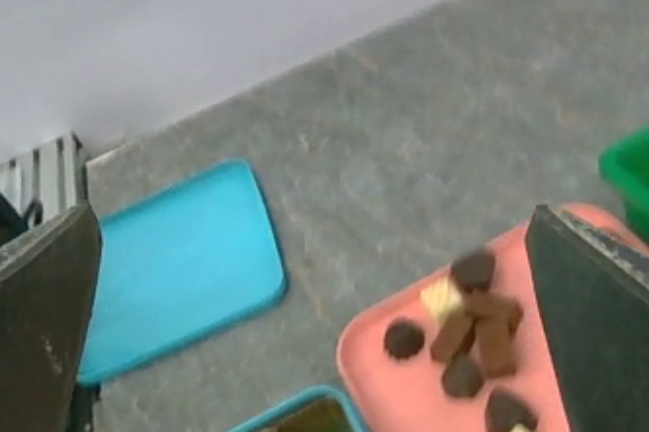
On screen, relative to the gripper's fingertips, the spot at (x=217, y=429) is lower.
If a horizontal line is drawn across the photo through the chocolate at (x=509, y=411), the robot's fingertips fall above it.
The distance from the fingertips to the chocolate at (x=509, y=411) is 0.36 m.
